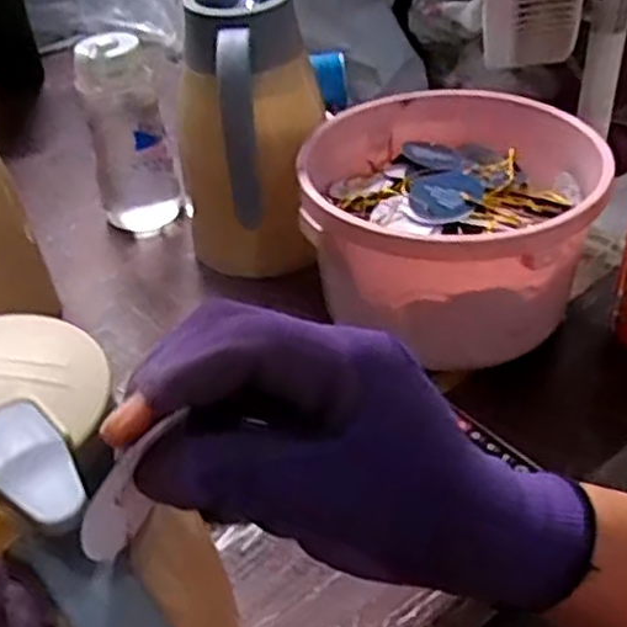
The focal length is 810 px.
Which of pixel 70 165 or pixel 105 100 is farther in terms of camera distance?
pixel 70 165

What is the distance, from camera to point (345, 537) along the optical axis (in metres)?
0.242

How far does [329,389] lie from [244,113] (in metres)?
0.440

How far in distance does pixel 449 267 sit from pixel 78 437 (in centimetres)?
34.1

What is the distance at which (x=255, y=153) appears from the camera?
65.8 centimetres

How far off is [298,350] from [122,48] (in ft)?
1.946

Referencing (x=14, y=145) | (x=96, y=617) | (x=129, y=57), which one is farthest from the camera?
(x=14, y=145)

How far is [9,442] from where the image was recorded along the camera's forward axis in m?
0.243

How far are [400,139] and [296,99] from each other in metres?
0.098

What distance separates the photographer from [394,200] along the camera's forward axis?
631mm

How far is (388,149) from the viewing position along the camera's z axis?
2.359 feet

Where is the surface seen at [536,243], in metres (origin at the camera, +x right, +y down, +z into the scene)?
(0.144, -0.045, 0.533)

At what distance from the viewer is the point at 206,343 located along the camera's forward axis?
0.236 meters

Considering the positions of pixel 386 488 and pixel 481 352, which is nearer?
pixel 386 488

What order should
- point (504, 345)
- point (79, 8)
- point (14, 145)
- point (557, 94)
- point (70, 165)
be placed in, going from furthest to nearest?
1. point (557, 94)
2. point (79, 8)
3. point (14, 145)
4. point (70, 165)
5. point (504, 345)

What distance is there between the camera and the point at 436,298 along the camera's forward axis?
571mm

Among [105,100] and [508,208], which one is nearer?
[508,208]

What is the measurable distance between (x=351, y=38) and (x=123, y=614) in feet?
8.377

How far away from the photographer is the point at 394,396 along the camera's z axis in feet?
0.818

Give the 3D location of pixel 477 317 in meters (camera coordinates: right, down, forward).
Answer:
(0.116, 0.003, 0.583)

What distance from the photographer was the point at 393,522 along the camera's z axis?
246 mm

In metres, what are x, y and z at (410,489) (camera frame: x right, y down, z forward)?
(0.030, 0.054, 0.248)

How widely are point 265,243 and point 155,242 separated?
0.147 m
